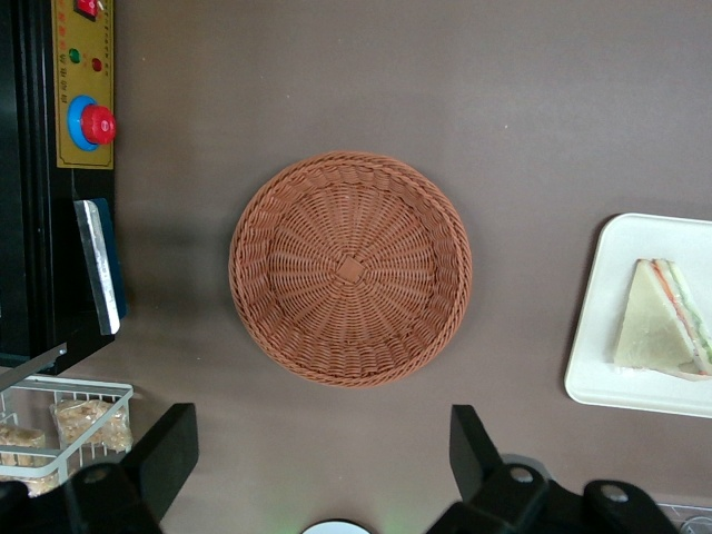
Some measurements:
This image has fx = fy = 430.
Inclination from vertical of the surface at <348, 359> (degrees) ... 44°
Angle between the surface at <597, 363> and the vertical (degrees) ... 89°
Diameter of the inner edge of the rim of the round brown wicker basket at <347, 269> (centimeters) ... 27 cm
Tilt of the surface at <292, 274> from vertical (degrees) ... 89°
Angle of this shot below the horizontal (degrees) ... 76°
